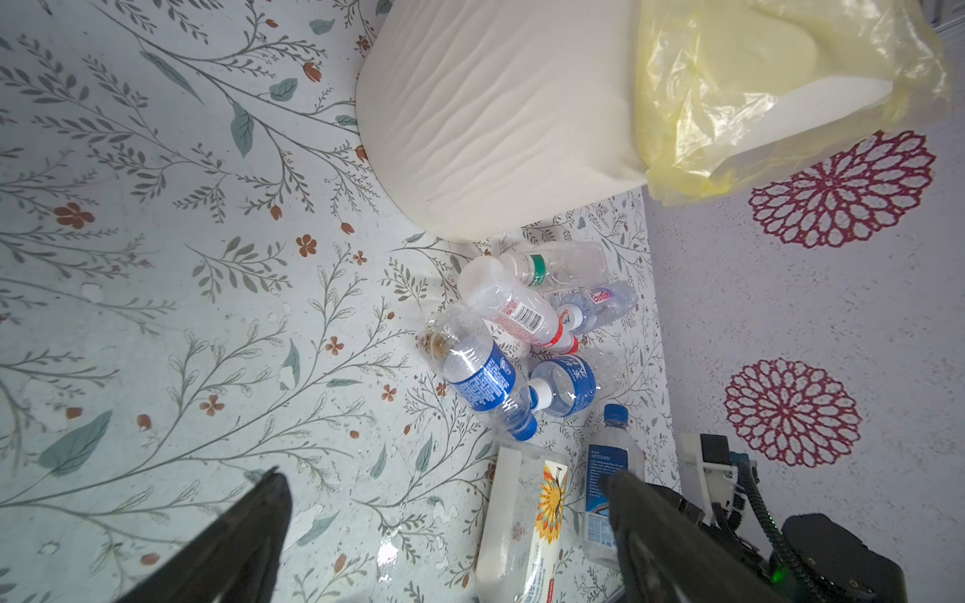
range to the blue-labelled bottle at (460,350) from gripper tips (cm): 20
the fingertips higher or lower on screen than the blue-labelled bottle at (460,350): lower
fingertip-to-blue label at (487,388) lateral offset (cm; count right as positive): +3
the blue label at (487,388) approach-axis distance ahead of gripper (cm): 18
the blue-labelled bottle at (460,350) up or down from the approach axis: down
